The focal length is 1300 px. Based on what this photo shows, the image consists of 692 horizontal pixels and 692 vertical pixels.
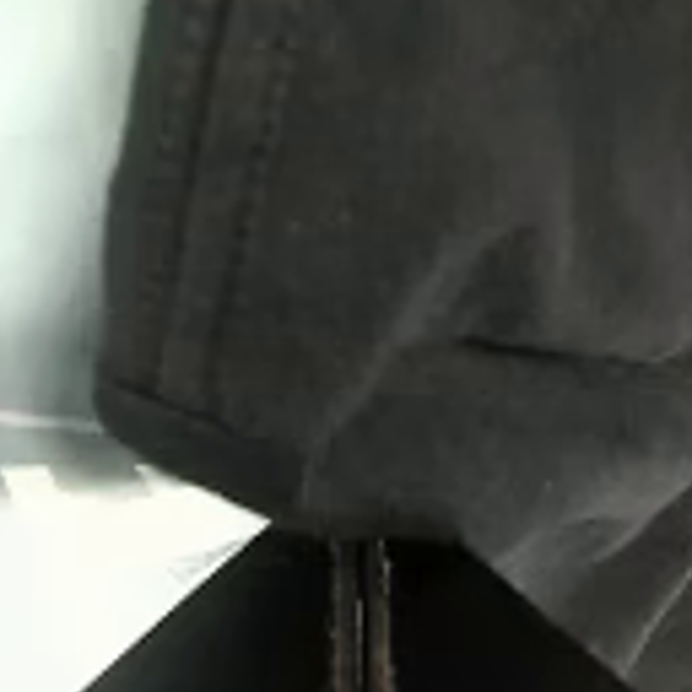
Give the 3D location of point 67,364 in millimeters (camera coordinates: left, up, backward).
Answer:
(29, -2, -136)

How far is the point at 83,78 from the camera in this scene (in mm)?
115

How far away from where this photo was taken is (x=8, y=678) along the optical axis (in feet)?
0.545

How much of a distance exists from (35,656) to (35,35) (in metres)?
0.088

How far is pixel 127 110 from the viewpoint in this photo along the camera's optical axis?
0.121 m

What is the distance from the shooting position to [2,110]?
0.369ft

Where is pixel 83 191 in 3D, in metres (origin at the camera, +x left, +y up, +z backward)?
(0.025, 0.015, -0.124)

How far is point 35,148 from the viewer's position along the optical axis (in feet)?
0.384

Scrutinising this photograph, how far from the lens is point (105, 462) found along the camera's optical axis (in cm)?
15.0

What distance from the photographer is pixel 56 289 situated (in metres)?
0.129

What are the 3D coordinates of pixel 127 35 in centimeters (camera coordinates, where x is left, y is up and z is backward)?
(1.9, 2.8, -11.5)

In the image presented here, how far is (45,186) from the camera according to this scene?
0.121 metres

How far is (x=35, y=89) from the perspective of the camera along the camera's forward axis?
113mm
